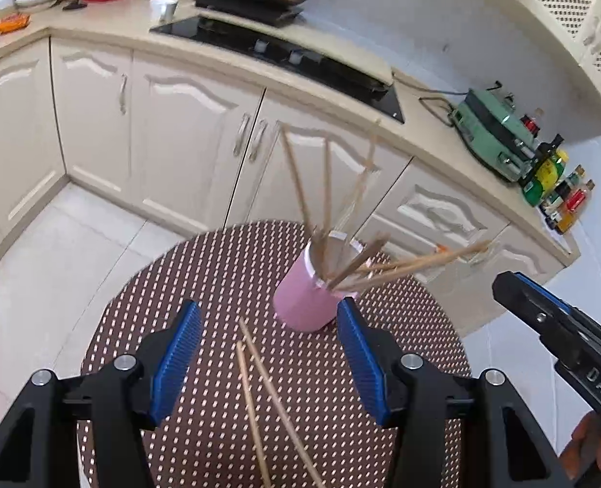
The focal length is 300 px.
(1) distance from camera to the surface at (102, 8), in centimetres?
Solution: 66.8 cm
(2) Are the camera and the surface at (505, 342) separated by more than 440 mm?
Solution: Yep
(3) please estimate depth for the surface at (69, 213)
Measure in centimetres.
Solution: 98.0 cm
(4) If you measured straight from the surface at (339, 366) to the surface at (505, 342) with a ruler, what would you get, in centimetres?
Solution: 110.2 cm
